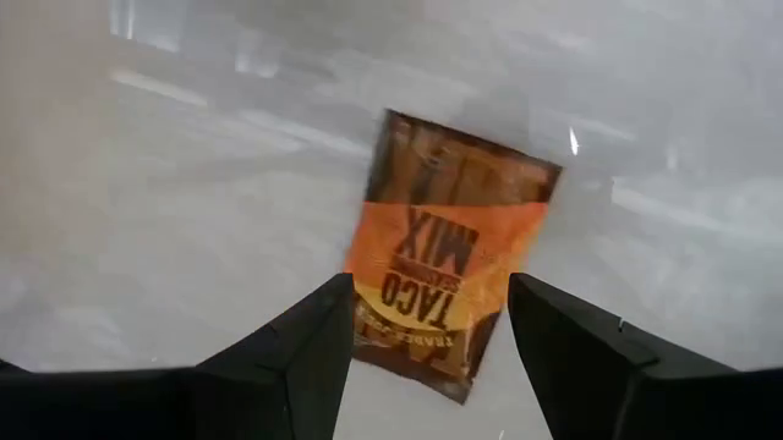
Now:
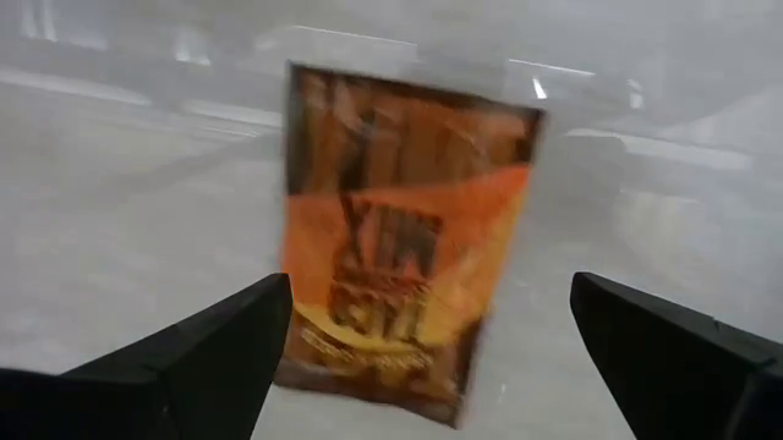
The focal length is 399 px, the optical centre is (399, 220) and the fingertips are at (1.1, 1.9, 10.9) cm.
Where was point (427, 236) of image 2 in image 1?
[466, 244]
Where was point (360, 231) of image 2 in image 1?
[416, 234]
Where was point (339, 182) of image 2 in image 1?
[408, 197]
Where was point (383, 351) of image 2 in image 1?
[416, 330]
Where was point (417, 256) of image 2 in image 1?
[456, 259]
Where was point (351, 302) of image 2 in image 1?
[400, 288]
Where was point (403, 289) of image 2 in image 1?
[441, 283]
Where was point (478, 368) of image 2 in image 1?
[488, 357]
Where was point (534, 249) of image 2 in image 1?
[542, 266]
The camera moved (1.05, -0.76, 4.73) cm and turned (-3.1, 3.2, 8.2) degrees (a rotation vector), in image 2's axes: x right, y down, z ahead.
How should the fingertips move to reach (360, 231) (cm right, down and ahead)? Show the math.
Same point in image 1: (416, 234)
Lens distortion: small
With the camera's turn undone = (416, 234) rotated by (3.1, -3.2, -8.2) degrees = (394, 211)
Parallax in x = 394 - 360 = 34 px
Pixels from centre = 394 - 399 = -5 px
Depth = (focal length * move right - pixels from centre * move ahead) / parallax = (399 * 1.05 - (-5) * 4.73) / 34 = (418.95 - (-23.65)) / 34 = 442.6 / 34 = 13.0 cm
Right of the camera = (x - centre x) * depth / focal length = (360 - 399) * 13.0 / 399 = -1.3 cm
Down from the camera = (y - centre y) * depth / focal length = (231 - 220) * 13.0 / 399 = 0.4 cm
Offset = (right, down, depth) - fingertips = (-1.3, 0.4, 13.0) - (1.1, 1.9, 10.9) = (-2.4, -1.5, 2.1) cm
Is that point where the fingertips would close? no
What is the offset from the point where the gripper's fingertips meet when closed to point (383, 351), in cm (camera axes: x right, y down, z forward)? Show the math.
Same point in image 1: (416, 330)
Lens distortion: small
With the camera's turn undone = (416, 330) rotated by (3.1, -3.2, -8.2) degrees = (407, 305)
Parallax in y = 305 - 351 = -46 px
Pixels from centre = 305 - 220 = 85 px
Depth = (focal length * move down - pixels from centre * move ahead) / parallax = (399 * (-0.76) - 85 * 4.73) / (-46) = (-303.24 - 402.05) / (-46) = -705.29 / (-46) = 15.3 cm
Right of the camera = (x - centre x) * depth / focal length = (383 - 399) * 15.3 / 399 = -0.6 cm
Down from the camera = (y - centre y) * depth / focal length = (351 - 220) * 15.3 / 399 = 5.0 cm
Offset = (right, down, depth) - fingertips = (-0.6, 5.0, 15.3) - (1.1, 1.9, 10.9) = (-1.7, 3.1, 4.4) cm
Is that point where the fingertips would close? no
